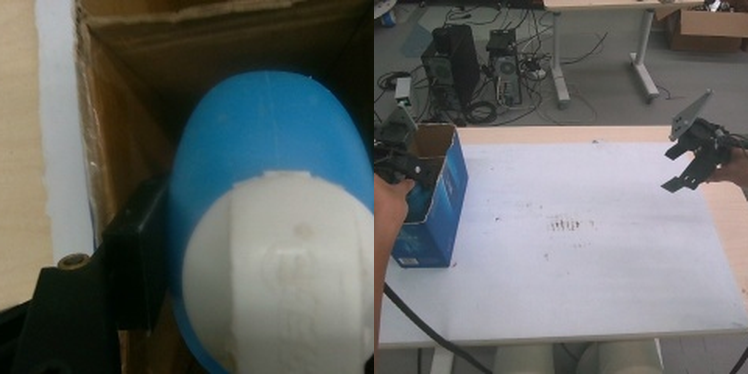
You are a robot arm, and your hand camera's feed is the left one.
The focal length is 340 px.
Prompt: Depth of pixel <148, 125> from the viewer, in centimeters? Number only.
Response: 15.8

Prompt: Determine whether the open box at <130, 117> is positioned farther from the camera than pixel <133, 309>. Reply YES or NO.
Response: YES

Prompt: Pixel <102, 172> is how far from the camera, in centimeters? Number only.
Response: 11.2

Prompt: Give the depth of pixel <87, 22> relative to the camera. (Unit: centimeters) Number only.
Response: 10.8

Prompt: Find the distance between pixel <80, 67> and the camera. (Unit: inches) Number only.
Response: 4.3

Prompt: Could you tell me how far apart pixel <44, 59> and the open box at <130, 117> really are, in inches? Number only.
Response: 8.4

